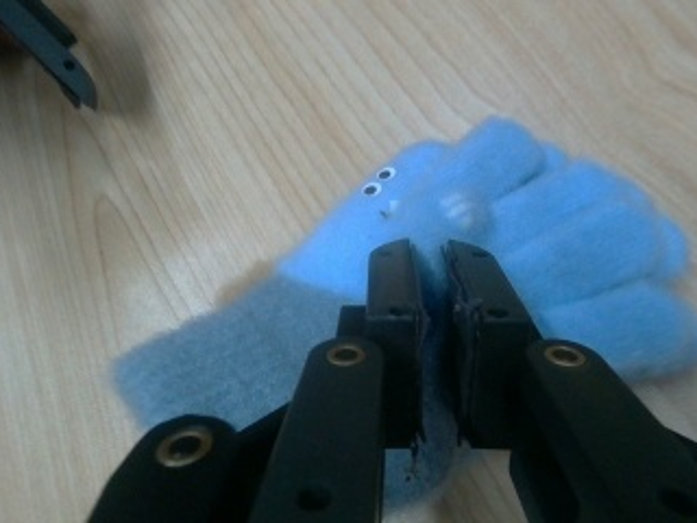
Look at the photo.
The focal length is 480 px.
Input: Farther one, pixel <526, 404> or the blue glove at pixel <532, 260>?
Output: blue glove at pixel <532, 260>
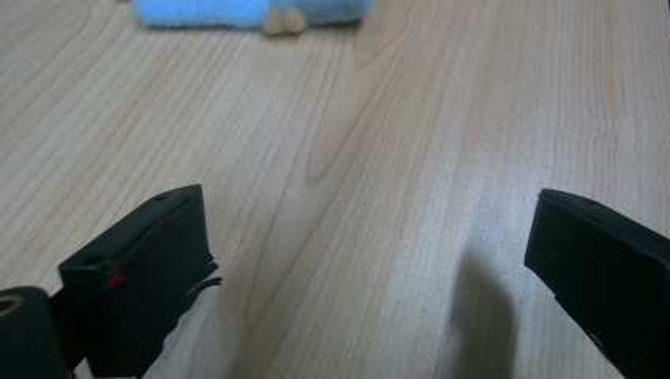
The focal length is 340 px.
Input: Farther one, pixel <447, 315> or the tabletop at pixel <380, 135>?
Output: tabletop at pixel <380, 135>
